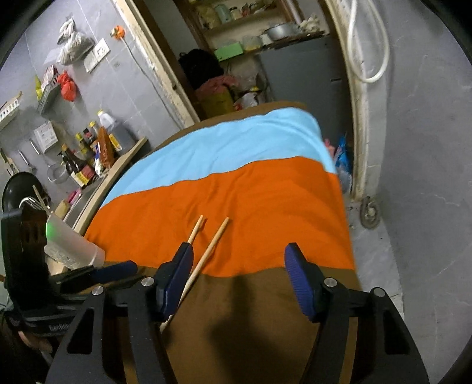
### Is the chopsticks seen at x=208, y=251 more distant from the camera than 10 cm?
Yes.

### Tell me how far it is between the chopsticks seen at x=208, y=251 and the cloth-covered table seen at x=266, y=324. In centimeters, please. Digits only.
9.4

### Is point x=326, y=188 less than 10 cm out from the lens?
No.

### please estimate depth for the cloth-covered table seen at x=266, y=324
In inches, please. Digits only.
4.4

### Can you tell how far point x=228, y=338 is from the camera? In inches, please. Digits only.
4.5

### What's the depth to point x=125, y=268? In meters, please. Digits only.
0.173

